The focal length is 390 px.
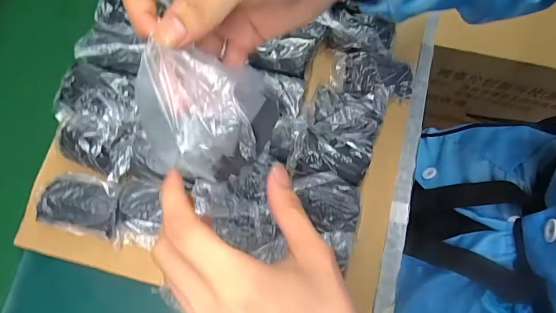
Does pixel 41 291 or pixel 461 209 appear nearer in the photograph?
pixel 41 291

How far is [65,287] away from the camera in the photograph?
381 millimetres

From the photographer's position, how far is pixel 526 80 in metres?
0.663

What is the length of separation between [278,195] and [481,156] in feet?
1.203

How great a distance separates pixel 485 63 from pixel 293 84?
440 millimetres

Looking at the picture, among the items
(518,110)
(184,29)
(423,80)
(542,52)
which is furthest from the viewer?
(518,110)

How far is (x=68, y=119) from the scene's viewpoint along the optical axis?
1.274ft

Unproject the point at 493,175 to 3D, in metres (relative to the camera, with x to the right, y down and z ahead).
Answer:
(0.264, 0.024, 0.455)

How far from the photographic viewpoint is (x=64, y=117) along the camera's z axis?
392 mm

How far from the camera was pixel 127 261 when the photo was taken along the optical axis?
0.370 metres

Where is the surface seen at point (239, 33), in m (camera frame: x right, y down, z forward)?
(-0.025, -0.083, 0.270)

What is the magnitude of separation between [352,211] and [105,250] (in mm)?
236

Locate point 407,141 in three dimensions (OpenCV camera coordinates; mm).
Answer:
(137, -16, 399)

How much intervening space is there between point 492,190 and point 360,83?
210mm

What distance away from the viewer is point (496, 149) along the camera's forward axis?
48.1 cm

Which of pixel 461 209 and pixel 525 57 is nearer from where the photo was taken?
pixel 461 209

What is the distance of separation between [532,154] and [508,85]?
0.964 feet

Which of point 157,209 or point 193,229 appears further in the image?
point 157,209

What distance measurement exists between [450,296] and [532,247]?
0.130 metres

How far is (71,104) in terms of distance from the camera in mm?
384

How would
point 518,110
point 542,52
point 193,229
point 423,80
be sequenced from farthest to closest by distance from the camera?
point 518,110 > point 542,52 > point 423,80 > point 193,229

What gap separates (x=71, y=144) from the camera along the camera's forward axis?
37.8cm

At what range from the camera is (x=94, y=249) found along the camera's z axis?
1.223ft
